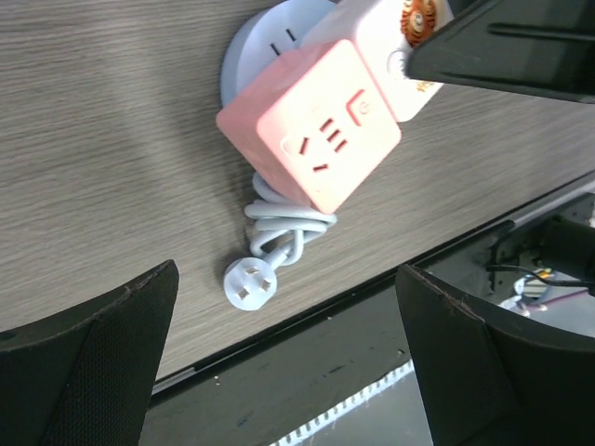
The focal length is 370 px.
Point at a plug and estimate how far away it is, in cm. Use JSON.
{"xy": [248, 279], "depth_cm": 24.9}
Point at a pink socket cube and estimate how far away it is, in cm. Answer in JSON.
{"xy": [312, 124], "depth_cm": 15.9}
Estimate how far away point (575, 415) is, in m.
0.06
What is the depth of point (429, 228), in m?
0.35
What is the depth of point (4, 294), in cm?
20.1
